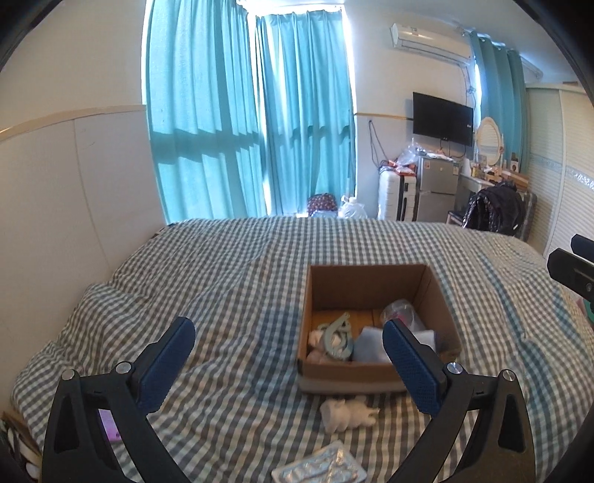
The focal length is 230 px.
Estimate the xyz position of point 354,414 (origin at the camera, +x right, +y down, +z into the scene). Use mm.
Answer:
(85, 205, 232)

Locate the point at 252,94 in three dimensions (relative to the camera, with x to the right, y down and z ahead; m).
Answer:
(-0.328, -1.461, 1.696)

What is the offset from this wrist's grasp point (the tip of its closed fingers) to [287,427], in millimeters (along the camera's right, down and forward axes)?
(-1, 200, 115)

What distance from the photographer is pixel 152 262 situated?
57.8cm

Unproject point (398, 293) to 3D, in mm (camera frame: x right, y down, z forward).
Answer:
(205, 72, 388)

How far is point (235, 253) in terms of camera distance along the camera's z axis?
2.018 ft

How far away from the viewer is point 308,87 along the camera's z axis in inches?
71.37

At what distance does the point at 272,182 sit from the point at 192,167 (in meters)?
1.336

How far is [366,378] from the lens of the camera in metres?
0.236

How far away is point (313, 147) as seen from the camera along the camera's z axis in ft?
7.038

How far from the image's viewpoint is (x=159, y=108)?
71.6cm

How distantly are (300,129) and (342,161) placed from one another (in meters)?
0.532

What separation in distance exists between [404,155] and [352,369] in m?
2.070

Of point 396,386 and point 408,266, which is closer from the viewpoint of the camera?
point 396,386

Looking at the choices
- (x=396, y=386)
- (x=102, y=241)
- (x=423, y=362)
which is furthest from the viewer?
(x=102, y=241)

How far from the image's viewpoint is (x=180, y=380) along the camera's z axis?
0.978 ft

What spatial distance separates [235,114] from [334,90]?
1097mm

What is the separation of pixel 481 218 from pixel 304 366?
4.910 feet

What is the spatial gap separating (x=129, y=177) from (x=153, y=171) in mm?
133

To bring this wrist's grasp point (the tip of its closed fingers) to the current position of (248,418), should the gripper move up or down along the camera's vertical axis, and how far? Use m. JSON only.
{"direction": "down", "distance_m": 0.189}

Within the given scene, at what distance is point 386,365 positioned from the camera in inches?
8.60

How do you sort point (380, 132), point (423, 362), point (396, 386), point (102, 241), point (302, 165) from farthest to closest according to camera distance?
1. point (302, 165)
2. point (380, 132)
3. point (102, 241)
4. point (396, 386)
5. point (423, 362)

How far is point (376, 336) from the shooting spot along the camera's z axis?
291 millimetres

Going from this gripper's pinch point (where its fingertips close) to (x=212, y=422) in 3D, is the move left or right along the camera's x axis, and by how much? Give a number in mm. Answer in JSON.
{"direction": "left", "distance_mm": 104}

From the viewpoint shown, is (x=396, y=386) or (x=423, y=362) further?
(x=396, y=386)

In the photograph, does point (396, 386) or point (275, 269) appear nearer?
point (396, 386)

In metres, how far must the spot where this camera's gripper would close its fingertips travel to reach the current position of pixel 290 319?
0.305
